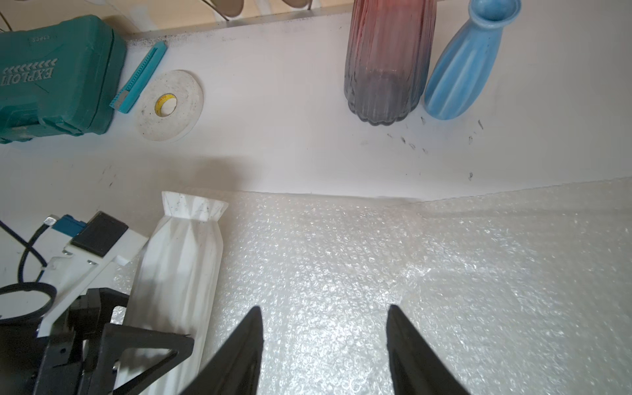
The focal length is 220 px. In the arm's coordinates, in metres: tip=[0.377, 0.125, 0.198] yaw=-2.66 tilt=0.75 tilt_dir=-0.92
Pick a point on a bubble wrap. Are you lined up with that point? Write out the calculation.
Bubble wrap: at (342, 274)
Where the gripper would land if lowered straight down: (343, 282)
Gap right in the image: about -0.002 m
Gap up in the image: about 0.009 m
Image right, in the arm's axes = (cos(yaw), sin(yaw)) = (cos(-2.66), sin(-2.66)) = (-0.886, -0.463)
Image up, in the arm's axes = (-sin(yaw), cos(yaw)) = (0.463, -0.886)
Move = gap right * image right + gap up * image up = -0.002 * (-0.886, -0.463) + 0.009 * (0.463, -0.886) = (0.006, -0.007) m
Goal = tip + move = (0.377, 0.125) + (0.006, -0.007) = (0.383, 0.118) m
Length of the move = sqrt(0.006^2 + (-0.007)^2) = 0.009 m
Lined up (within 0.02 m)? 0.009 < 0.02, so yes
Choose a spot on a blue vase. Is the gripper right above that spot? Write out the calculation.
Blue vase: at (461, 68)
Where the gripper would land if lowered straight down: (343, 282)
Gap right in the image: about 0.124 m
Gap up in the image: about 0.196 m
Image right, in the arm's axes = (cos(yaw), sin(yaw)) = (cos(-2.66), sin(-2.66)) = (-0.886, -0.463)
Image up, in the arm's axes = (-sin(yaw), cos(yaw)) = (0.463, -0.886)
Move = gap right * image right + gap up * image up = 0.124 * (-0.886, -0.463) + 0.196 * (0.463, -0.886) = (-0.019, -0.231) m
Goal = tip + move = (0.377, 0.125) + (-0.019, -0.231) = (0.358, -0.106) m
Length of the move = sqrt((-0.019)^2 + (-0.231)^2) = 0.232 m
Lined up (within 0.02 m)? 0.232 >= 0.02, so no
